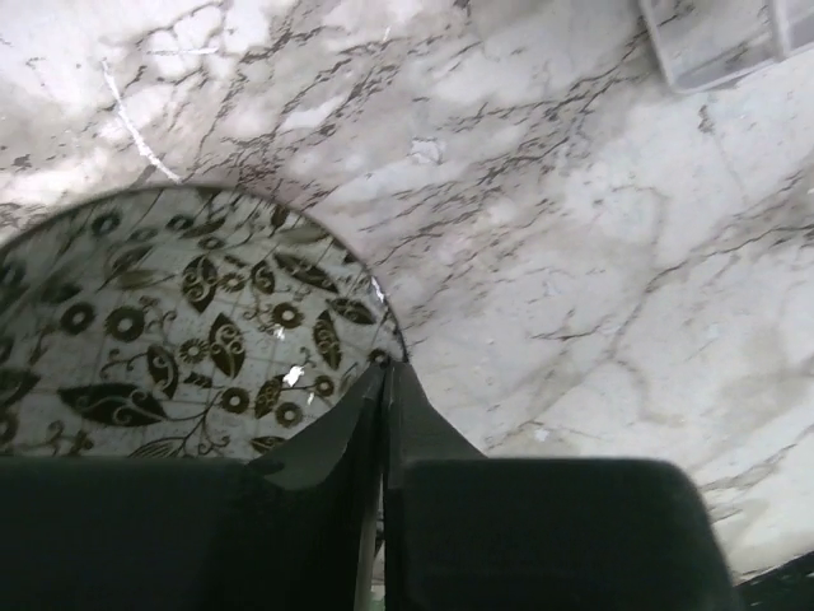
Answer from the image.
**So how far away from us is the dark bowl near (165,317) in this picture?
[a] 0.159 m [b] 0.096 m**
[a]

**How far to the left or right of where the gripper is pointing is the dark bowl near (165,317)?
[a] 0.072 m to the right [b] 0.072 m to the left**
[b]

